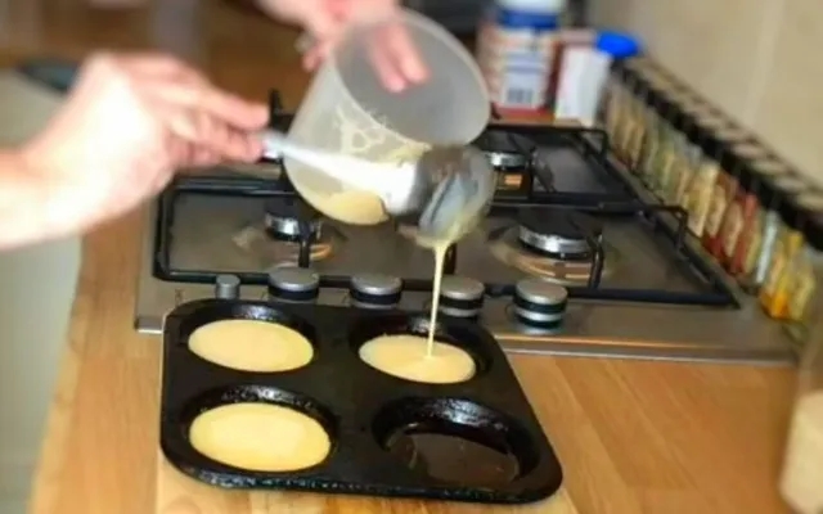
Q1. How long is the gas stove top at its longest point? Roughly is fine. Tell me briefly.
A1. Probably 51cm.

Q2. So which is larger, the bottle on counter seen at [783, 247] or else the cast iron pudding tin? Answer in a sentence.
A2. I'd go with the cast iron pudding tin.

